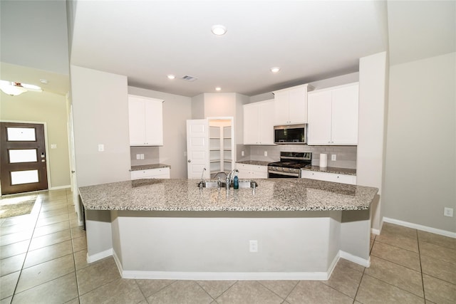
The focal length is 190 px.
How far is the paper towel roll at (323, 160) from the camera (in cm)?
374.0
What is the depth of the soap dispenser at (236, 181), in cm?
217.1
